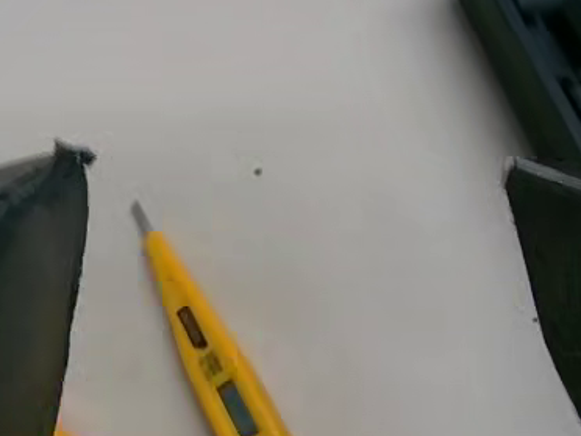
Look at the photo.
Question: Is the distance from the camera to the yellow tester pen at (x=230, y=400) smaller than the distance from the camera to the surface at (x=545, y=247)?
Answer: No.

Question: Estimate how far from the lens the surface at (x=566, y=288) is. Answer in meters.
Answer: Approx. 0.083 meters.

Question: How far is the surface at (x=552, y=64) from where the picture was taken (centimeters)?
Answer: Approx. 23.3 centimeters.

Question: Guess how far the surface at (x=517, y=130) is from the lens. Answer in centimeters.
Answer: Approx. 22.9 centimeters.

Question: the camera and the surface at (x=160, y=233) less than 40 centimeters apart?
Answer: Yes.

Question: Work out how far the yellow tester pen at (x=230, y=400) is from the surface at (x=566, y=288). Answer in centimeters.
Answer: Approx. 12.1 centimeters.

